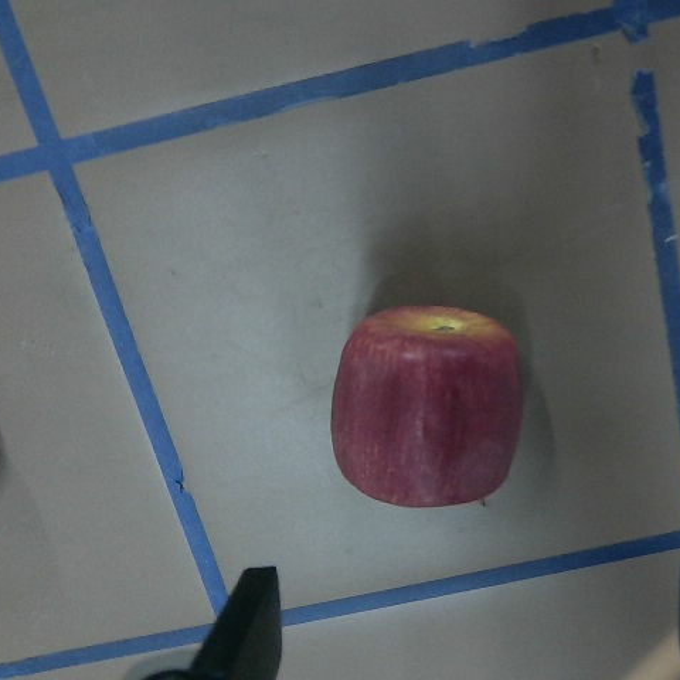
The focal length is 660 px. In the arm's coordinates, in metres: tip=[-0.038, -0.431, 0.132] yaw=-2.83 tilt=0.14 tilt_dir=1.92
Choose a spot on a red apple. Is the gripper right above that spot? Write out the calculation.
Red apple: at (428, 381)
Going straight down, the gripper lands at: (459, 455)
Error right in the picture ≈ -0.010 m
Error up in the picture ≈ 0.027 m
Picture right, in the arm's axes = (cos(yaw), sin(yaw)) = (cos(-2.83), sin(-2.83)) = (-0.952, -0.307)
Picture up, in the arm's axes = (-sin(yaw), cos(yaw)) = (0.307, -0.952)
Move = error right × picture right + error up × picture up = -0.010 × (-0.952, -0.307) + 0.027 × (0.307, -0.952) = (0.018, -0.023) m
Target = tip + move = (-0.038, -0.431) + (0.018, -0.023) = (-0.020, -0.454) m
Distance to move = √(0.018² + (-0.023)²) = 0.029 m
Lined up (within 0.02 m)? 0.029 ≥ 0.02, so no
